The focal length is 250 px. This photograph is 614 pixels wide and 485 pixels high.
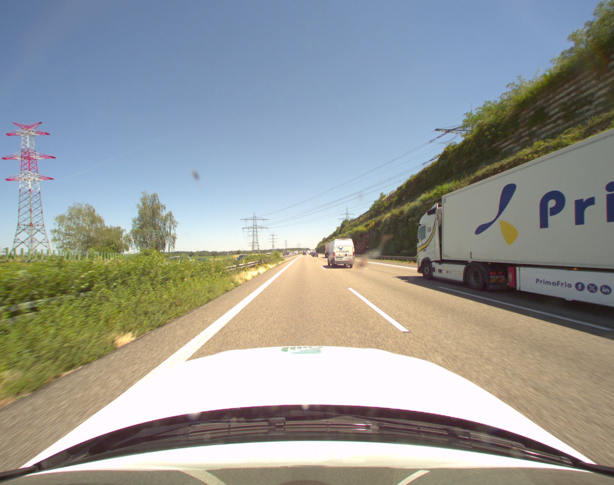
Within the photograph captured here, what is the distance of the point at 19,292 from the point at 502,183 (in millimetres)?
12251

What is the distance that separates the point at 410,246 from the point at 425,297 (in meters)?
32.8

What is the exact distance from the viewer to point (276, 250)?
42338 mm

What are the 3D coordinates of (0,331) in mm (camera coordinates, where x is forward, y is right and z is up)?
(3174, -4014, -1151)

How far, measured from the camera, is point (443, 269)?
1215 cm

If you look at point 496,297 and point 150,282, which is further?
point 496,297

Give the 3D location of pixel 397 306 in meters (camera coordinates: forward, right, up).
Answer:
(6.88, 2.41, -1.70)

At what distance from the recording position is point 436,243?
41.5 feet

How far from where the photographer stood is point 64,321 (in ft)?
12.5

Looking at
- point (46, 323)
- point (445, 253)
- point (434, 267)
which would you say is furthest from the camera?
point (434, 267)

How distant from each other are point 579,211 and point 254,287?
10201mm

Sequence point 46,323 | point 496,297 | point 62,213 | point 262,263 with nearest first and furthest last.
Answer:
point 46,323
point 496,297
point 262,263
point 62,213

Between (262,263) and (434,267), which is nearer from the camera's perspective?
(434,267)

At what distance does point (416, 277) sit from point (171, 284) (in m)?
12.7

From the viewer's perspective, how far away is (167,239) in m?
50.8

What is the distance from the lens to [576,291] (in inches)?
248

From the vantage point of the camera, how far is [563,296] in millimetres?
6583

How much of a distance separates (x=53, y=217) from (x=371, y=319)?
54.3 meters

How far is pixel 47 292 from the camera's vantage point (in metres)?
4.31

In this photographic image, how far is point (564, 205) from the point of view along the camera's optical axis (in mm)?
6577

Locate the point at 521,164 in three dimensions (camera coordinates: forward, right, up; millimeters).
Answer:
(7862, 6355, 2284)

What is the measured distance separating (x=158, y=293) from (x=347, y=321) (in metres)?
4.87

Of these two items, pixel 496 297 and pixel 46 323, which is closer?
pixel 46 323
